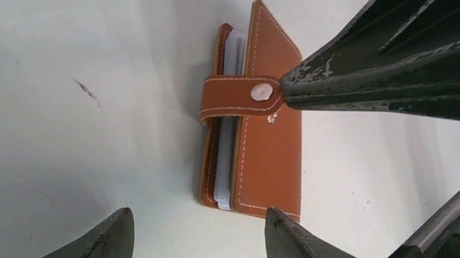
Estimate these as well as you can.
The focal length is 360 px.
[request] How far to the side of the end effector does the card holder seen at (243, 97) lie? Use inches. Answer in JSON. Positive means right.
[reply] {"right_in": 0.8}
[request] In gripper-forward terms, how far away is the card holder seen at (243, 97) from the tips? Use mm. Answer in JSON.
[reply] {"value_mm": 45}
